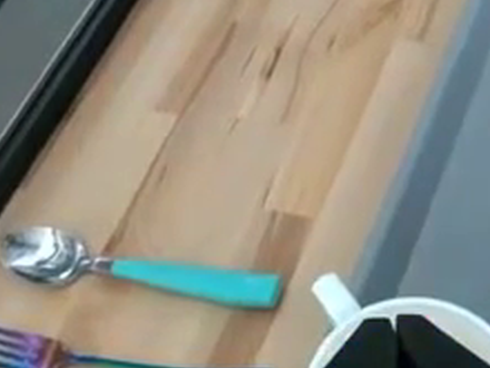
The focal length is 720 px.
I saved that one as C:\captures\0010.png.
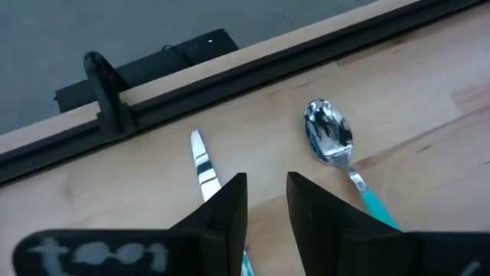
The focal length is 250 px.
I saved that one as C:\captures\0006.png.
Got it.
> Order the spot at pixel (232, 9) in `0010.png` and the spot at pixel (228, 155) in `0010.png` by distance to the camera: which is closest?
the spot at pixel (228, 155) in `0010.png`
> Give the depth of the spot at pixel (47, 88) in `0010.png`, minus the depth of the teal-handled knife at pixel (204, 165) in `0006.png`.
0.355 m
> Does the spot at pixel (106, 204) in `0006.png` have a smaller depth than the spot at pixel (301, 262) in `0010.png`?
yes
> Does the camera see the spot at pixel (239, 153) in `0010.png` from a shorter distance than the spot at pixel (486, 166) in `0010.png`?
no
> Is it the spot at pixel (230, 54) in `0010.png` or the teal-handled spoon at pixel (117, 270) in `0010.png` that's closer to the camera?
the teal-handled spoon at pixel (117, 270) in `0010.png`
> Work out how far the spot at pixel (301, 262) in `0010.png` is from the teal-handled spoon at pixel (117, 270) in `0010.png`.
0.116 m
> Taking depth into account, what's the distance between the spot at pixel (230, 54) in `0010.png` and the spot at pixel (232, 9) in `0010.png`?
0.048 m
